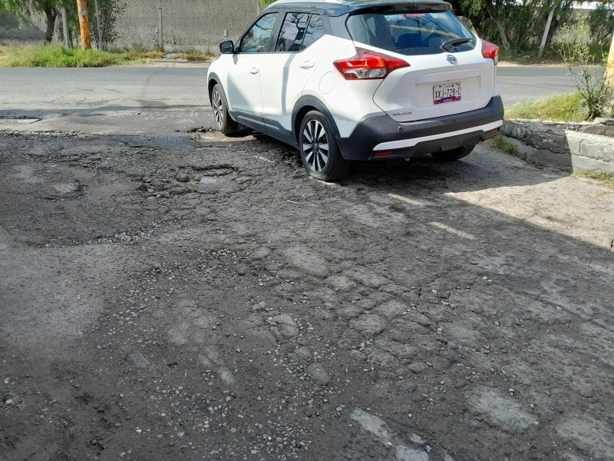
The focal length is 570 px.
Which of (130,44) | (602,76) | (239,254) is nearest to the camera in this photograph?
(239,254)

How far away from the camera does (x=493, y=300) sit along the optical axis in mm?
3906

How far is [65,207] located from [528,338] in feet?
14.1

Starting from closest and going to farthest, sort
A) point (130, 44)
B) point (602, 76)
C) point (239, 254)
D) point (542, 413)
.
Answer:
1. point (542, 413)
2. point (239, 254)
3. point (602, 76)
4. point (130, 44)

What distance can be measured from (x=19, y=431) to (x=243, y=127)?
21.3ft

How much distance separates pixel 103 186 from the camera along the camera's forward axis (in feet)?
20.0

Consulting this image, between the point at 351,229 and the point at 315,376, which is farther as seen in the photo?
the point at 351,229

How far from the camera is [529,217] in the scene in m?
5.30

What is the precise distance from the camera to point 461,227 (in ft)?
16.6

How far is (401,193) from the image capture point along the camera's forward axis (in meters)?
5.92

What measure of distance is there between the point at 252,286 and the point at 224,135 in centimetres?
480

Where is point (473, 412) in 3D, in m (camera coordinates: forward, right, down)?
(2.88, 0.85, 0.92)

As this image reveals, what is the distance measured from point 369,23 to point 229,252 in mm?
2796

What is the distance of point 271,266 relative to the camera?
4355 mm

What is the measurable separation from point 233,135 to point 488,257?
4.91m

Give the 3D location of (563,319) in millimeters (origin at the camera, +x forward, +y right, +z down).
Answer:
(3684, 1663, 574)

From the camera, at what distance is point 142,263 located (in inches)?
172

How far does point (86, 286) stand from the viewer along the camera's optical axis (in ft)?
13.2

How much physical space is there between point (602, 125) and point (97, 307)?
6.13m

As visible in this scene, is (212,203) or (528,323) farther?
(212,203)

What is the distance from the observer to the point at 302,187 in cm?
611

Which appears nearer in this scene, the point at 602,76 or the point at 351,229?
the point at 351,229

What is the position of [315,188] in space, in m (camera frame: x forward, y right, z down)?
(6.06, 0.09, -0.45)
